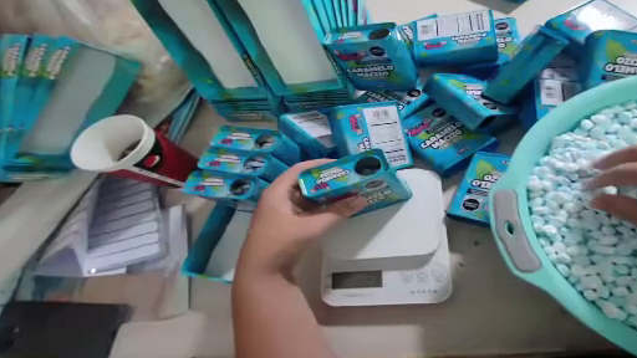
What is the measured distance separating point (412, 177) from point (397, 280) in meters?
0.14

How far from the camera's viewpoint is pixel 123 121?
0.49m

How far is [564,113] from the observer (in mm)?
313

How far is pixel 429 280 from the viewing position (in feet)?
1.22

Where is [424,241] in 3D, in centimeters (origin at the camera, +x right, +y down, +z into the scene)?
(10.7, 8.3, 38.4)

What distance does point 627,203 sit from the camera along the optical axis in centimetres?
22.3

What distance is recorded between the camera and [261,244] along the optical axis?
346 millimetres

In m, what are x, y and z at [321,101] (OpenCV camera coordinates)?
(0.008, -0.133, 0.520)

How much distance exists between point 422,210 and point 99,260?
0.41 metres

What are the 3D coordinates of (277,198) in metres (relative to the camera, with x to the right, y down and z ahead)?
(-0.032, 0.023, 0.362)

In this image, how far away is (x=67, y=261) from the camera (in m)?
0.49

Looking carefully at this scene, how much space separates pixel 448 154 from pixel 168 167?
1.061 feet

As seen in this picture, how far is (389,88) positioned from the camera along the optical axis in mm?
473

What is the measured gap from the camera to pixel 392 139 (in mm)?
425

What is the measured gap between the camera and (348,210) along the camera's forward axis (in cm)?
34.8
